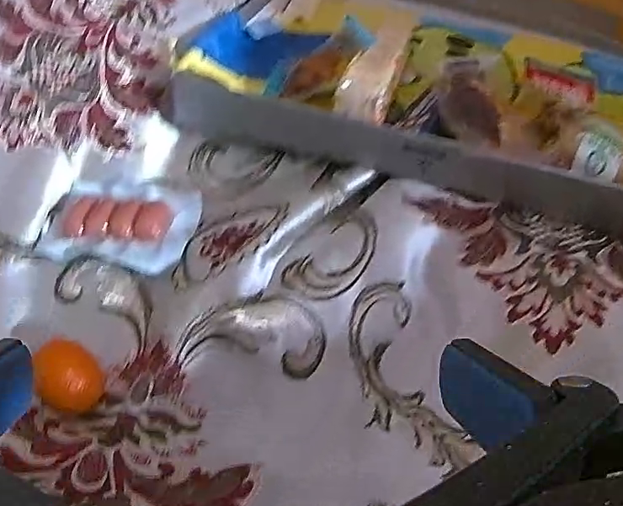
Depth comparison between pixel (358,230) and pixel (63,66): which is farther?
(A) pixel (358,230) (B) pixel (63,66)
B
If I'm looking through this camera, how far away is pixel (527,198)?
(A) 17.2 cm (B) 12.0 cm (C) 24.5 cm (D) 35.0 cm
D
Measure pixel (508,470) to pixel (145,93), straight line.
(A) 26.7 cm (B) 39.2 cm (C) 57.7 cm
B
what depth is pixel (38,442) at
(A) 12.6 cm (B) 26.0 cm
B
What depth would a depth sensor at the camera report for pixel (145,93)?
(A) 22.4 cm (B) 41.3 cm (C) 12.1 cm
B
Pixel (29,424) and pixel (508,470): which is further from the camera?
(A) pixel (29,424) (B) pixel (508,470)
A
